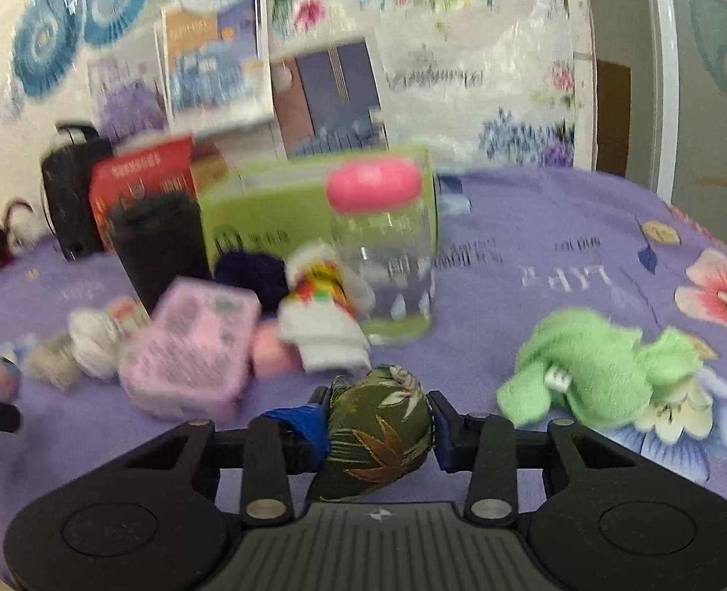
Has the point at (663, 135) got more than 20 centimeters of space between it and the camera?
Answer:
Yes.
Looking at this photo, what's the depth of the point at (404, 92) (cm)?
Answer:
Around 52.7 centimeters.
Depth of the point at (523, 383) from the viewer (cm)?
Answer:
Around 18.4 centimeters.
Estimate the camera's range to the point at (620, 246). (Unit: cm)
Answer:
Around 35.4 centimeters.
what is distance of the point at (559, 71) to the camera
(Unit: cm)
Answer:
Around 46.7 centimeters.
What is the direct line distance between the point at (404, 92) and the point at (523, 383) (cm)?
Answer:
Around 49.5 centimeters.
